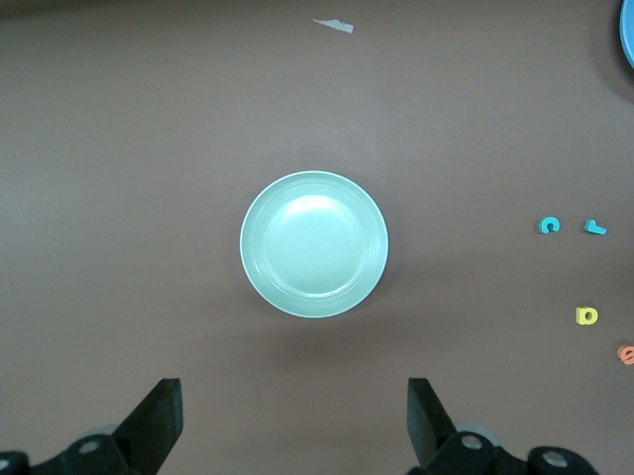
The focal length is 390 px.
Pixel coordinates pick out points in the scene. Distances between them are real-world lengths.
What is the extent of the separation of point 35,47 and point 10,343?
429 millimetres

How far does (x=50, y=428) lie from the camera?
577 millimetres

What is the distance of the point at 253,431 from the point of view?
1.857 feet

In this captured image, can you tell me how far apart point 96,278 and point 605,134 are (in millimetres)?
736

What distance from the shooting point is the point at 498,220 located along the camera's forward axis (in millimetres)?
526

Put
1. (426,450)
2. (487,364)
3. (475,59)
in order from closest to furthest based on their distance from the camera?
(426,450) → (475,59) → (487,364)

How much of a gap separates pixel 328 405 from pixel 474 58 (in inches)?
20.57

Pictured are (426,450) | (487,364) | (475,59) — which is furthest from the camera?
(487,364)

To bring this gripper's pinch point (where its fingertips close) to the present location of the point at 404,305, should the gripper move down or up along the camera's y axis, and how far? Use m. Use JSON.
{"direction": "down", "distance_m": 0.027}

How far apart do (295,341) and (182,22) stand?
0.469 metres

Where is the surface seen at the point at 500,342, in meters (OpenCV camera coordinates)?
(0.256, 0.143, 0.541)

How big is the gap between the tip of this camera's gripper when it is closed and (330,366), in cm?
40.6

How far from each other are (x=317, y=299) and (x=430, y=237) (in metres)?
0.178

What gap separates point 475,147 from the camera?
0.518 m

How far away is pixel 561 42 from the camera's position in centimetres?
50.2

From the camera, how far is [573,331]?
21.11 inches

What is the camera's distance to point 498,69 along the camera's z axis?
1.667 feet

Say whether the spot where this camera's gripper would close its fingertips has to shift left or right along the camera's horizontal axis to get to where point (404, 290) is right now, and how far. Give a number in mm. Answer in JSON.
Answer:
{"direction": "right", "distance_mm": 129}

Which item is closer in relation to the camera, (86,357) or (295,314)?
(295,314)

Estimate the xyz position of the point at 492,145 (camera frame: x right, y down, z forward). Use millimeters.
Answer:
(234, -130, 518)

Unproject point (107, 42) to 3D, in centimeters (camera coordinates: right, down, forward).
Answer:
(-29.2, -27.5, 52.3)

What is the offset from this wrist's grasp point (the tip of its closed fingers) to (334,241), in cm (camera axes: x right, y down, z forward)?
(3.0, -6.2, 36.3)

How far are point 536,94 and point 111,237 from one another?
0.620 meters

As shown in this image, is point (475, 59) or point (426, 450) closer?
point (426, 450)

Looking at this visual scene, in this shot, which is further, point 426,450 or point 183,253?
point 183,253

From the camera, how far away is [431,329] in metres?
0.542

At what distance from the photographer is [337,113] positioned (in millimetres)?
521
